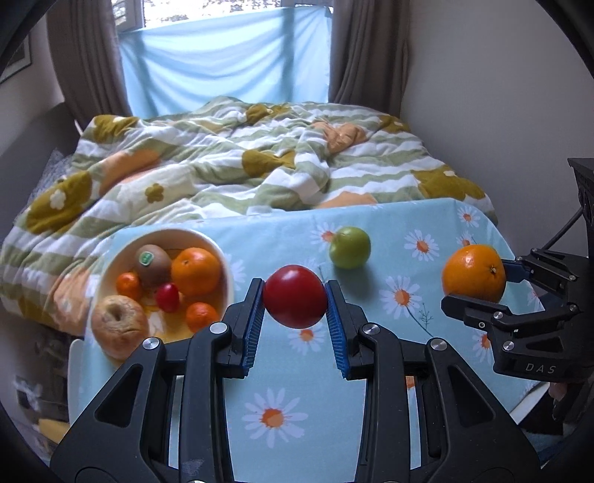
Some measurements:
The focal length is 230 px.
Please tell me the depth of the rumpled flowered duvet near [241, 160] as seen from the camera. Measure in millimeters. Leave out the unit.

678

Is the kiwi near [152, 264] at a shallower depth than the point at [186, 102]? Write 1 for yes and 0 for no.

1

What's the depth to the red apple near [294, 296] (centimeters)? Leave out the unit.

10.3

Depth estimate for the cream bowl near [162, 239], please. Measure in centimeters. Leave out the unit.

27.6

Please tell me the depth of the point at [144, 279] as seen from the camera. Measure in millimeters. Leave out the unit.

231

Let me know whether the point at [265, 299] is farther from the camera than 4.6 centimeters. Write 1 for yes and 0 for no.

1

